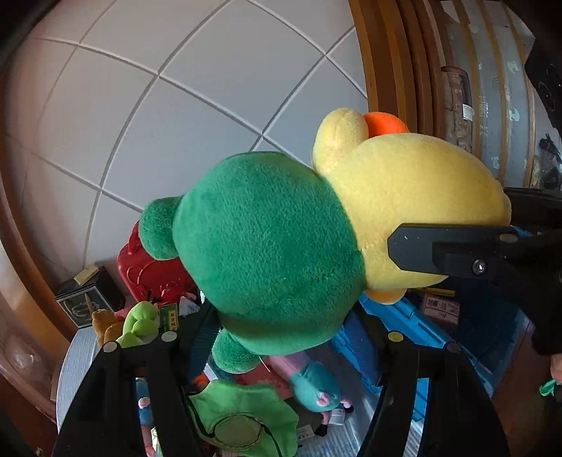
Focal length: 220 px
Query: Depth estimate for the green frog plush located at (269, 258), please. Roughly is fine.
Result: 8 cm
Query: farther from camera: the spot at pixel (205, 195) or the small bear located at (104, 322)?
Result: the small bear located at (104, 322)
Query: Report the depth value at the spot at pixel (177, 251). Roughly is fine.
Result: 10 cm
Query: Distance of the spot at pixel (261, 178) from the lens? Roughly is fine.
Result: 8 cm
